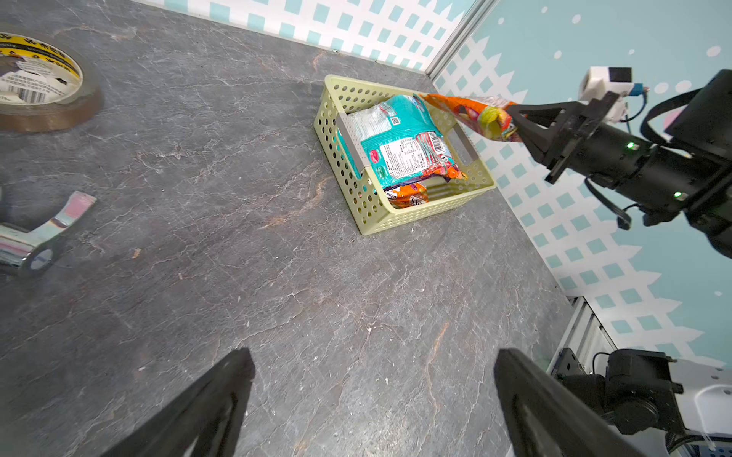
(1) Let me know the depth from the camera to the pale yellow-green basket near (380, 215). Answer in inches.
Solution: Maybe 12.6in.
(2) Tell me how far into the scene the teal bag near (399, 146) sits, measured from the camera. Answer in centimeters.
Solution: Roughly 36.5cm from the viewpoint.
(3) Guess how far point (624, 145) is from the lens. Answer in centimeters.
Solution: Approximately 27.7cm.
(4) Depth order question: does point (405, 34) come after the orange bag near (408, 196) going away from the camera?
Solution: Yes.
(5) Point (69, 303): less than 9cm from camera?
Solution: No.
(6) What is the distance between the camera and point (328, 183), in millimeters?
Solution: I'd estimate 378mm.
